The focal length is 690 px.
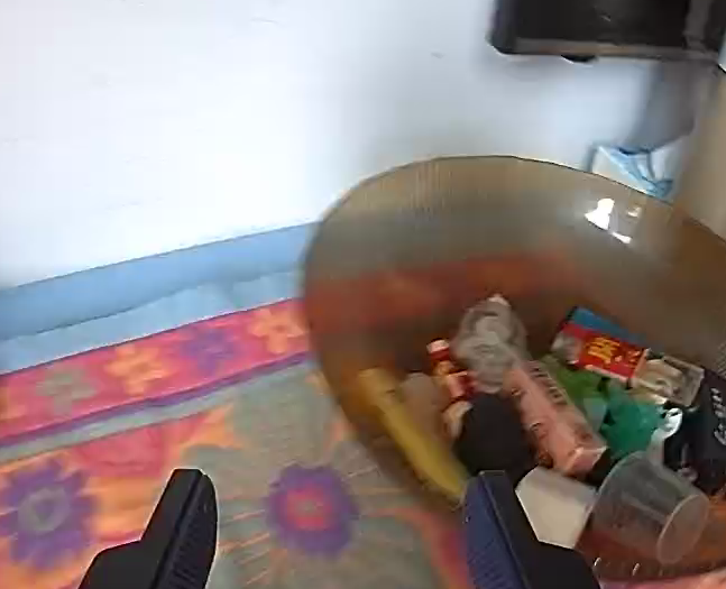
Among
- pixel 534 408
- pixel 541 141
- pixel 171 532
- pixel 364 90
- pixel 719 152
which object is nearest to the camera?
pixel 171 532

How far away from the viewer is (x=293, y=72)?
38.9 centimetres

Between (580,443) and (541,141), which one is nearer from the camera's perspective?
(580,443)

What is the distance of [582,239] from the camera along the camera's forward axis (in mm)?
408

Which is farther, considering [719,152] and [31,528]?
[719,152]

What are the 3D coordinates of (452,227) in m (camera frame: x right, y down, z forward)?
(0.052, -0.039, 0.395)

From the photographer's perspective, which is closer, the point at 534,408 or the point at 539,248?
the point at 534,408

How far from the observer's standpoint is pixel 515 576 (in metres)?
0.09

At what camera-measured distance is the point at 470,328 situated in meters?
0.36

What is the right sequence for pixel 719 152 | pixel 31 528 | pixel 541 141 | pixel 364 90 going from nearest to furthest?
1. pixel 31 528
2. pixel 719 152
3. pixel 364 90
4. pixel 541 141

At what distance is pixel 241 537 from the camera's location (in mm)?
265

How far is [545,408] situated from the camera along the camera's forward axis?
0.29 meters

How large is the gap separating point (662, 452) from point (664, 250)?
0.467ft

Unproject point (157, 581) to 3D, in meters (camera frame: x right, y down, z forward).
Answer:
(-0.027, 0.038, 0.083)

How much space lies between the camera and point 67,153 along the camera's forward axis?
34.7cm

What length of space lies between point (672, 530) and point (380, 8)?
12.70 inches

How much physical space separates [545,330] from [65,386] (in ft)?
0.87

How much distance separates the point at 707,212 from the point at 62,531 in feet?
1.29

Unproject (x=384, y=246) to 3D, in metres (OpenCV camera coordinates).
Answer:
(0.011, -0.026, 0.365)

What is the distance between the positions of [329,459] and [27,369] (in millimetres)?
156

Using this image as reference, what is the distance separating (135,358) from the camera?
0.33 metres

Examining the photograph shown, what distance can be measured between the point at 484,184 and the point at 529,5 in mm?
115

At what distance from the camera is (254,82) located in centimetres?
38.0
